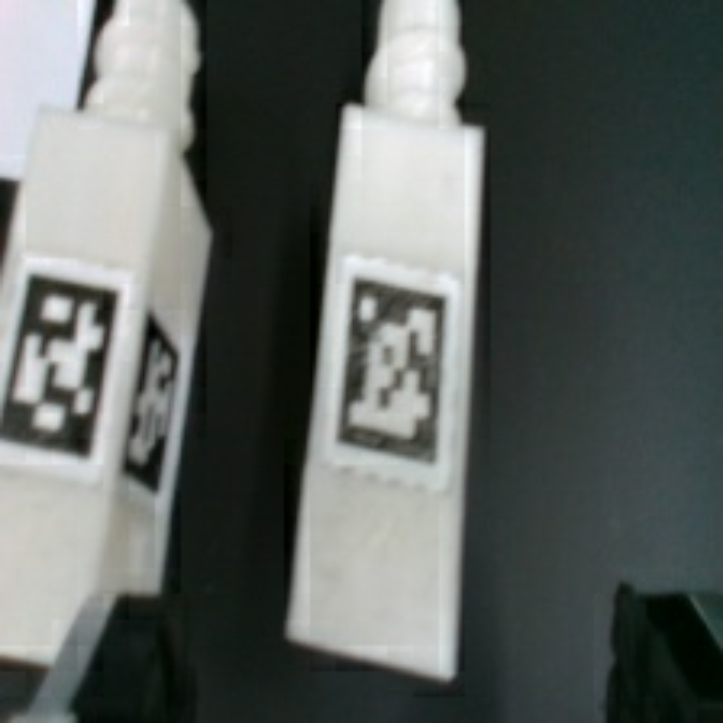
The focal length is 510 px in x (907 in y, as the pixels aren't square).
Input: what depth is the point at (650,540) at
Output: 12.5 centimeters.
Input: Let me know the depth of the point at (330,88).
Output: 14.8 centimeters.
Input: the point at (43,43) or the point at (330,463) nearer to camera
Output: The point at (330,463).
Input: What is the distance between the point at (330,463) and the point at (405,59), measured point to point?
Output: 5.9 centimeters.
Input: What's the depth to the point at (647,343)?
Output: 13.4 centimeters.
